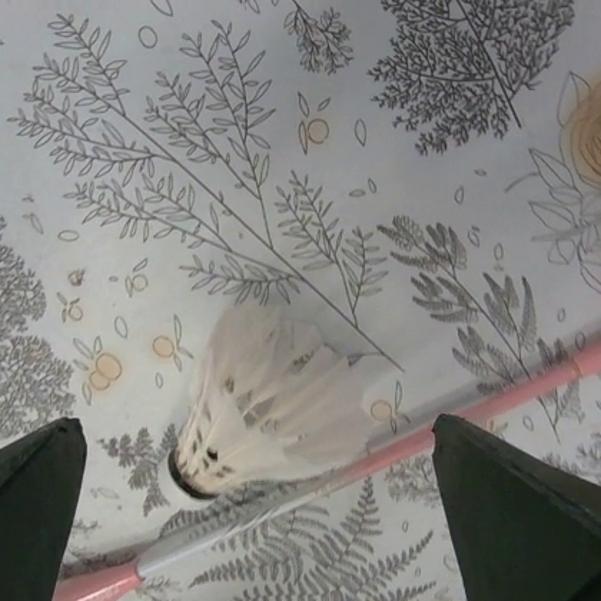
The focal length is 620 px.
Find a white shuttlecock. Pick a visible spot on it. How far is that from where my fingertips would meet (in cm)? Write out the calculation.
Where the fingertips would meet: at (257, 425), depth ~ 14.9 cm
White shuttlecock: at (256, 371), depth ~ 22.6 cm
Ahead = object depth - fingertip depth = 22.6 - 14.9 = 7.7 cm
Right of the fingertips ~ -0.1 cm
Down from the fingertips ~ -1.0 cm
Total distance = sqrt(ahead**2 + right**2 + down**2) = sqrt(7.7**2 + (-0.1)**2 + (-1.0)**2) = 7.8 cm
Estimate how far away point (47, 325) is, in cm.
23.8
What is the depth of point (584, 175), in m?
0.205
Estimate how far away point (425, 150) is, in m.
0.205
